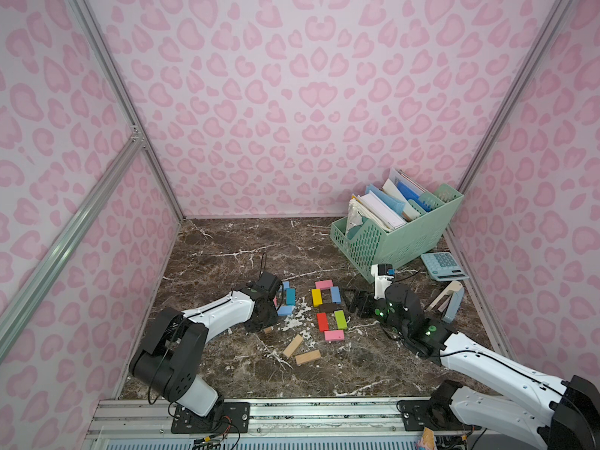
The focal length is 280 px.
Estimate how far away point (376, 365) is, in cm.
83.6
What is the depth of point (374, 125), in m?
0.973
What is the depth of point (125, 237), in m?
0.916
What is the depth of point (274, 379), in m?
0.817
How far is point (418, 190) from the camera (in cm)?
95.8
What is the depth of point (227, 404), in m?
0.767
